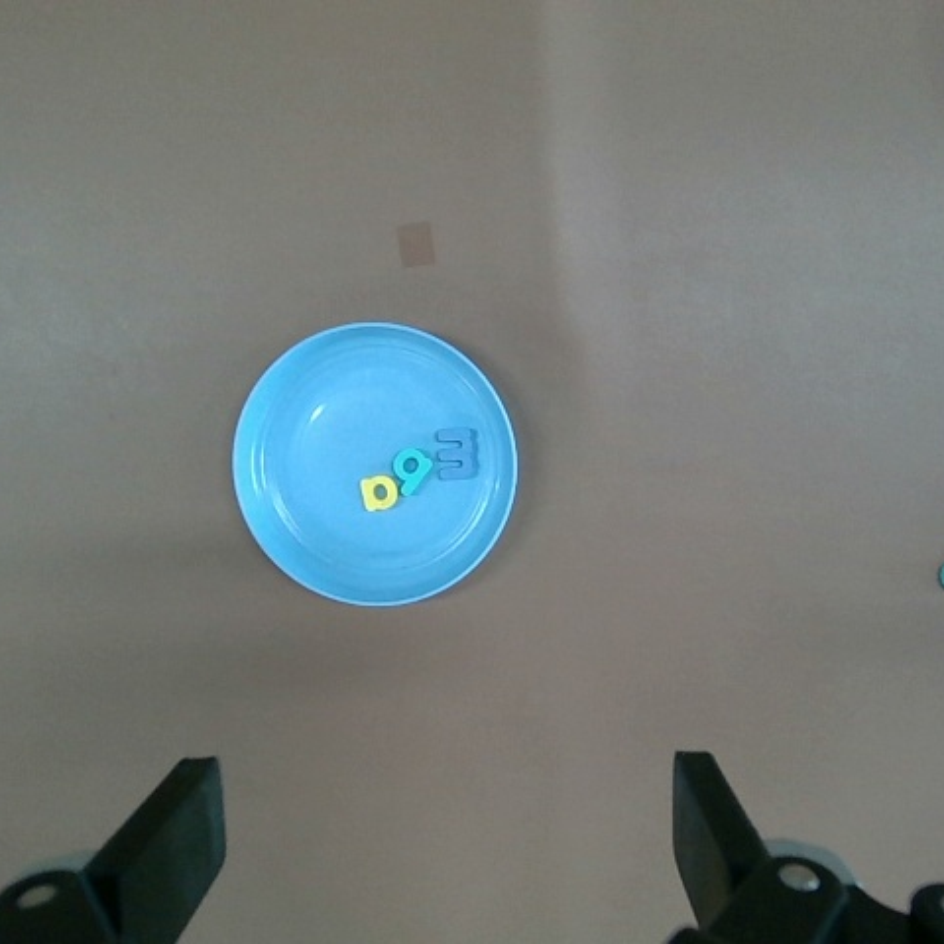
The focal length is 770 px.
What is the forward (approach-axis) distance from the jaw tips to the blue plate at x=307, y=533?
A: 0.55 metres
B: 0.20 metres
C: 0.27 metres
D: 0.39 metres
D: 0.39 metres
